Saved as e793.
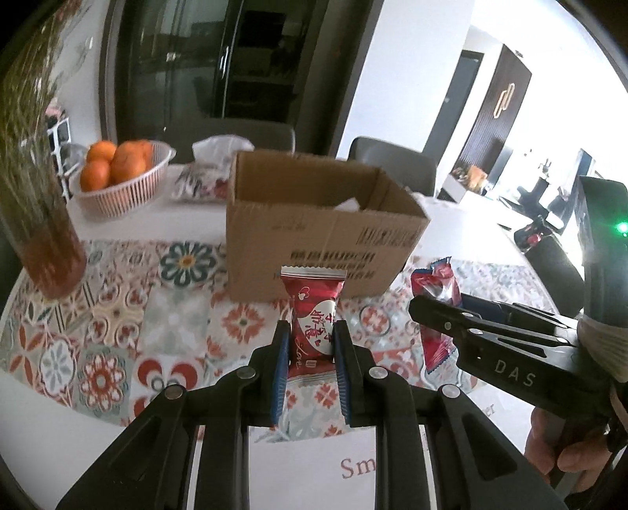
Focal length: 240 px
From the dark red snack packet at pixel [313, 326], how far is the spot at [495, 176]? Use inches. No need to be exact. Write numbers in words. one hundred forty-two inches
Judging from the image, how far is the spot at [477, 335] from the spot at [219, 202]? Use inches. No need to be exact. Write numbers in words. nineteen inches
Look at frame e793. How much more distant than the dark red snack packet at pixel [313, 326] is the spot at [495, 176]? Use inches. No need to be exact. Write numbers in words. ninety inches
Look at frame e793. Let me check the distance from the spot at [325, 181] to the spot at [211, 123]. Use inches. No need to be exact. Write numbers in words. sixteen inches
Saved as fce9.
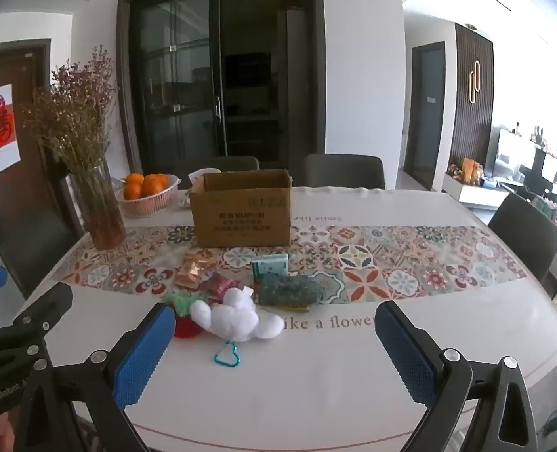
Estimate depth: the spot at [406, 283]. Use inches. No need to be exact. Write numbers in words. nineteen inches
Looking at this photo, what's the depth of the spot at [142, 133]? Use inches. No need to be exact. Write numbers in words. sixty-eight inches
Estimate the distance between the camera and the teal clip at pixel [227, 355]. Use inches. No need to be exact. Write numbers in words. fourteen inches
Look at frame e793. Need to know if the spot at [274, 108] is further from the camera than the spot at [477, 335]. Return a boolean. true
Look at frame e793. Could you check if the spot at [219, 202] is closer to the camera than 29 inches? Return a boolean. true
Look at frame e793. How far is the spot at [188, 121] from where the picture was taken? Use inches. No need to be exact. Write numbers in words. nineteen inches
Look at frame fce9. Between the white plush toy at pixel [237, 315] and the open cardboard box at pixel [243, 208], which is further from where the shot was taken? the open cardboard box
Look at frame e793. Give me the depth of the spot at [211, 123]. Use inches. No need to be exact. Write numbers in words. twenty inches
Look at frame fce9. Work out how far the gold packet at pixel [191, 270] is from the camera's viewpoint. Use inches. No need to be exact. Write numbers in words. nineteen inches
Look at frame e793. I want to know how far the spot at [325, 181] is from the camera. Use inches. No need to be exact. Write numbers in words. fourteen inches
